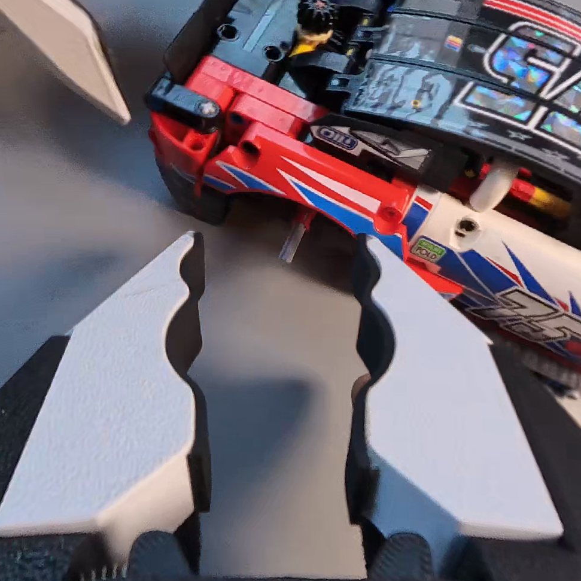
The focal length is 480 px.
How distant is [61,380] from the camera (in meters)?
0.083

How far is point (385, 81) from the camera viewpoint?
14.1 centimetres

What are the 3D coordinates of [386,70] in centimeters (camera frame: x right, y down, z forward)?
(2.9, -6.7, 14.4)

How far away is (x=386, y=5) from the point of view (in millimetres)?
164

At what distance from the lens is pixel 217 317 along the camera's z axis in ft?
0.565

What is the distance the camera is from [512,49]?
0.471 feet

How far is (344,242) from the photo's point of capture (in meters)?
0.194

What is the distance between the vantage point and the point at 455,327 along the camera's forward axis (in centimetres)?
9.7

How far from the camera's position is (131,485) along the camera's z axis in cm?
6.6

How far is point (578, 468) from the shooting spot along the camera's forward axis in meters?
0.070
